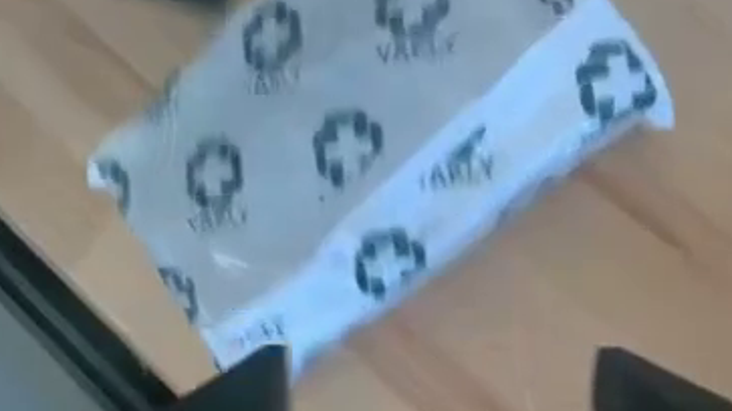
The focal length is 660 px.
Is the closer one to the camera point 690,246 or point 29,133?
point 690,246

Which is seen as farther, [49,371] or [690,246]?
[49,371]

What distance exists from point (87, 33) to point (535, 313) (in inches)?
8.05

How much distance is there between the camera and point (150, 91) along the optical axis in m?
0.261

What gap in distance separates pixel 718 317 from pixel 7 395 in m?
0.284

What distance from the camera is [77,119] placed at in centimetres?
27.2

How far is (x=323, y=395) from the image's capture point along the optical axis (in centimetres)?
23.9

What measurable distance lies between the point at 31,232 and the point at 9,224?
0.012 m

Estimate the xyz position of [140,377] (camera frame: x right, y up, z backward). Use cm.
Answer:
(-9.2, -7.0, -26.3)

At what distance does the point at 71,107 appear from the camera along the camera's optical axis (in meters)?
0.273

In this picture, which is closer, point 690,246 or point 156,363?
point 690,246

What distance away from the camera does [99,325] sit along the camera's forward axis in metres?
0.270

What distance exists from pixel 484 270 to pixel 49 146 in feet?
0.611

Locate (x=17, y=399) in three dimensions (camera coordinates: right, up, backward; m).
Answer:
(-0.151, -0.085, -0.280)

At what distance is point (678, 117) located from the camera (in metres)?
0.200

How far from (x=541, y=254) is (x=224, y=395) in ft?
0.502

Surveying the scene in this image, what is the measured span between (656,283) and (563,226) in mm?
34

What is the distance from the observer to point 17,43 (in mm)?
281

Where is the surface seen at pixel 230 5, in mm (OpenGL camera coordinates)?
(-49, 72, -247)

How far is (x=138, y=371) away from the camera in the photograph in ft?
0.865

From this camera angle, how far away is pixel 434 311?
22.5cm
